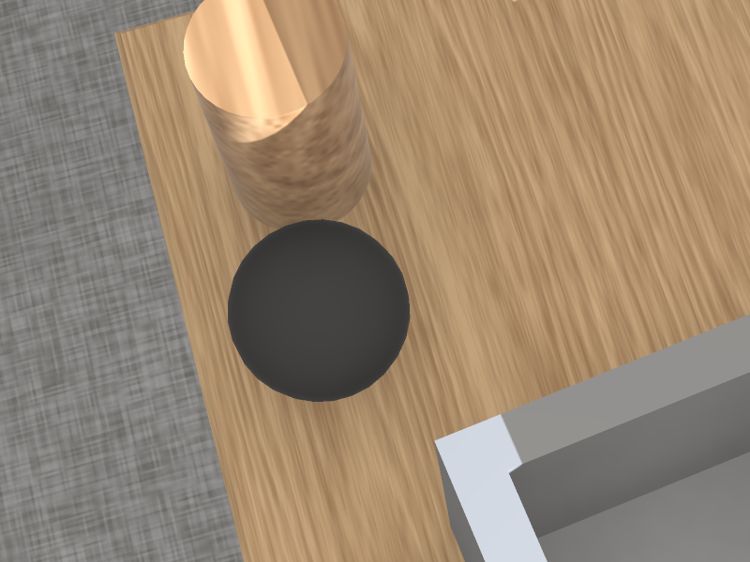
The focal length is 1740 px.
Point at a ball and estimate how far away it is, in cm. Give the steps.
Position in the image: (319, 310)
Endpoints: (318, 219), (318, 401)
Span in pixels = 401 − 219 = 182 px
Real span ≈ 4.2 cm
Distance from the camera = focal length × real span ÷ span in pixels = 1740 × 4.2 ÷ 182 = 40.2 cm
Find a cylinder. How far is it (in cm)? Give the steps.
Position in the image: (281, 106)
Endpoints: (207, 123), (358, 93)
Span in pixels = √((358 − 207)² + (123 − 93)²) = 154 px
Real span ≈ 3.6 cm
Distance from the camera = focal length × real span ÷ span in pixels = 1740 × 3.6 ÷ 154 = 40.7 cm
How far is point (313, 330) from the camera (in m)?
0.387
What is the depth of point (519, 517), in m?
0.332
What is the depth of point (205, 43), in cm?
38.6
